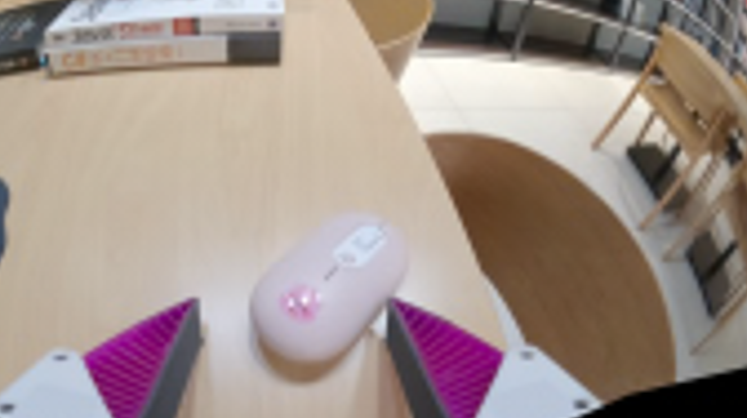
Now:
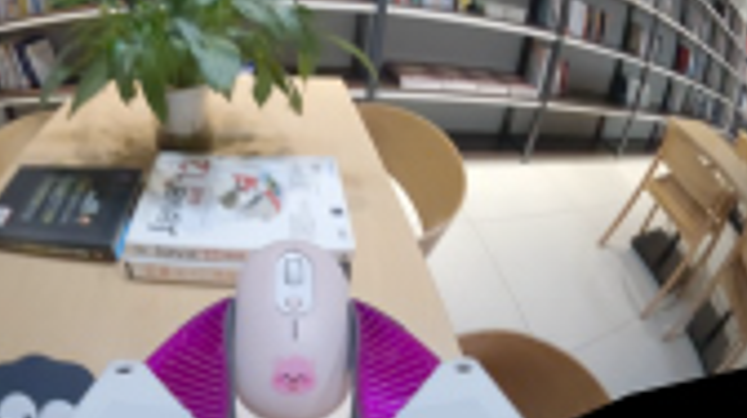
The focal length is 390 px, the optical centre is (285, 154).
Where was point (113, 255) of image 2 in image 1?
[37, 58]
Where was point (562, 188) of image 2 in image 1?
[553, 88]
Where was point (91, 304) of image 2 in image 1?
[7, 105]
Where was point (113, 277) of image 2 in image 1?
[34, 80]
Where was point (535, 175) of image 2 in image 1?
[525, 73]
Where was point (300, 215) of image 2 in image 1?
out of view
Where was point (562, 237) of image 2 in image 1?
[553, 133]
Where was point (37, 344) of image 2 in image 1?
out of view
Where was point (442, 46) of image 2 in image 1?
out of view
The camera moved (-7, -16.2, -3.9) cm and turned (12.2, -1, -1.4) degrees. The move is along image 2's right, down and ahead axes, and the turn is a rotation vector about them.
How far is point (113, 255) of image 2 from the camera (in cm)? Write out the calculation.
Same point in image 1: (37, 58)
Lens distortion: too large to triangulate
Depth by eye ≈ 44.4 cm
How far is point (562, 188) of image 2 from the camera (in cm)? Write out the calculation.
Same point in image 1: (553, 88)
Lens distortion: too large to triangulate
Depth by eye ≈ 191.8 cm
